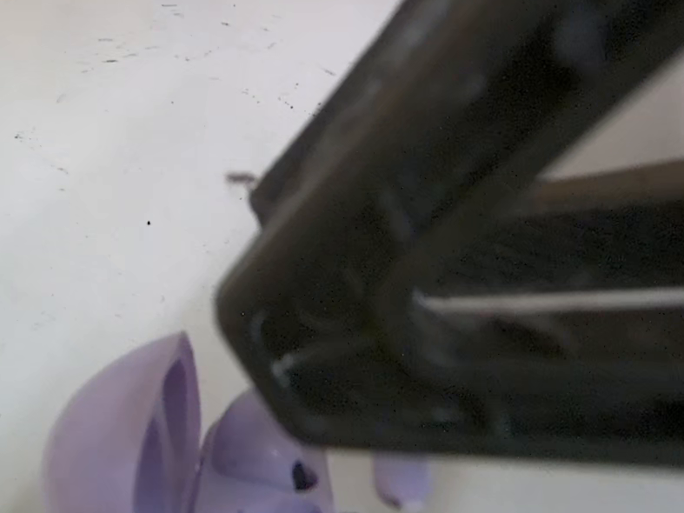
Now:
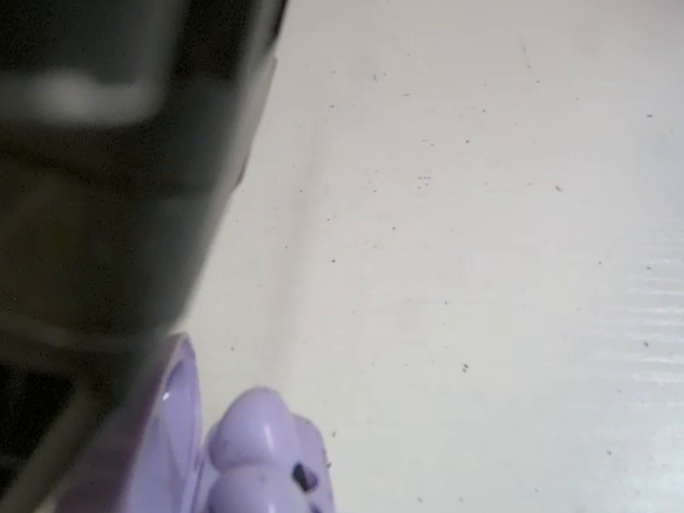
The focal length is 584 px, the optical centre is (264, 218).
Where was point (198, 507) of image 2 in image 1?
moved
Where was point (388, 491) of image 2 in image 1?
out of view
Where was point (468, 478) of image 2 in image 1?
out of view
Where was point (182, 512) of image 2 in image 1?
moved
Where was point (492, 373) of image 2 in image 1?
out of view
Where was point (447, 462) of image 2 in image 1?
out of view
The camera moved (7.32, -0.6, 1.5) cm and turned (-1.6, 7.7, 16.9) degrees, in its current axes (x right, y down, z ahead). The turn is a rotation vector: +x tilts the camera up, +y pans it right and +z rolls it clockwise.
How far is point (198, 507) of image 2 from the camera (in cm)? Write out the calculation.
In image 1: it moved, so can't triangulate
Estimated depth ≈ 7.7 cm
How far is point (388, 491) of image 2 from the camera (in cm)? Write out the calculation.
In image 1: out of view, so can't triangulate
Estimated depth ≈ 14.6 cm
